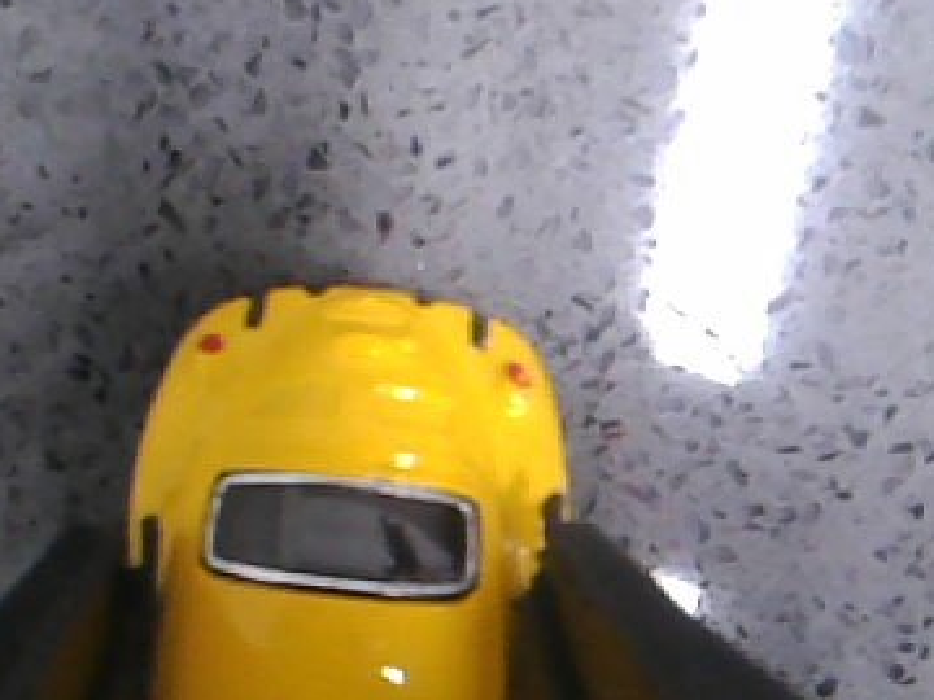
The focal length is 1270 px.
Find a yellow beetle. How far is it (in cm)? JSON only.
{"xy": [346, 483], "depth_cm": 11.5}
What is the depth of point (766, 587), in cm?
15.1
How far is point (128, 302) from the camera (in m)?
0.154
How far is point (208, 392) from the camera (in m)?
0.125
